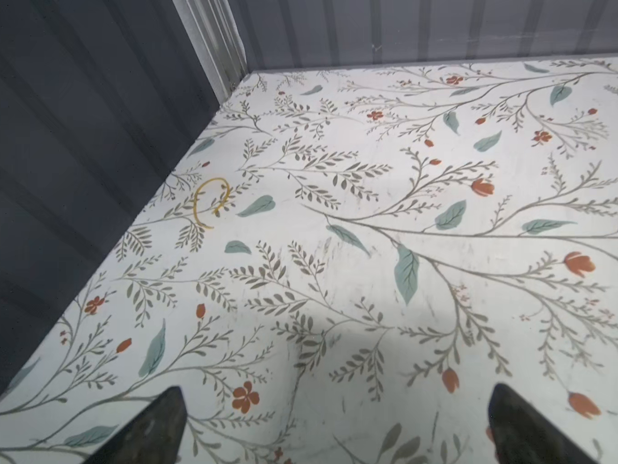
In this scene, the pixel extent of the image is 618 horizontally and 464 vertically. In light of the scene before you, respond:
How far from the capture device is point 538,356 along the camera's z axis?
0.475 ft

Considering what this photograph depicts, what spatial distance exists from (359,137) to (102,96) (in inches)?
9.66

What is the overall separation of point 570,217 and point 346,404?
0.581 feet

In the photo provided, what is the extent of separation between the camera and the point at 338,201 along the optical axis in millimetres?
239

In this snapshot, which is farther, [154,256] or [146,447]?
[154,256]

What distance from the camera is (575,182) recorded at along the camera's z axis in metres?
0.198

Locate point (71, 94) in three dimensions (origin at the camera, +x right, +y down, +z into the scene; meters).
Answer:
(-0.203, -0.111, 0.282)

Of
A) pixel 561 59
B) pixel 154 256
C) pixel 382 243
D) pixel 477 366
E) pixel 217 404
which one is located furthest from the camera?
pixel 561 59

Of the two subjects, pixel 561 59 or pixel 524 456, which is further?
pixel 561 59

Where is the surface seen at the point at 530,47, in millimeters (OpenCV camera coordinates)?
(253, -197, 325)

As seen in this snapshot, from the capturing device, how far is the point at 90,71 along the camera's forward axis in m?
0.295

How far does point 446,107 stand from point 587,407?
9.38 inches

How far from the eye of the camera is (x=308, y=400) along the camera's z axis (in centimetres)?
16.1

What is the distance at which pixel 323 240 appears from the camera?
8.64 inches

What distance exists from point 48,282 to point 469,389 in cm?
32.2

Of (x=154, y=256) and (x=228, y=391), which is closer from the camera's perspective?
(x=228, y=391)

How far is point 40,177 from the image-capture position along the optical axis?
26.6cm

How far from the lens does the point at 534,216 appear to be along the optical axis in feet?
0.625

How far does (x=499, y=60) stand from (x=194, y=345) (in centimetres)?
37.5

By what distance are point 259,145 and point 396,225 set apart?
0.164m

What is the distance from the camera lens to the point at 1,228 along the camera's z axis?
0.246m

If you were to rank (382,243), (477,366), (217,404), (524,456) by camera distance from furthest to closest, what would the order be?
(382,243) → (217,404) → (477,366) → (524,456)

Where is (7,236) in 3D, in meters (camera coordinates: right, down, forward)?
(-0.223, 0.003, 0.250)
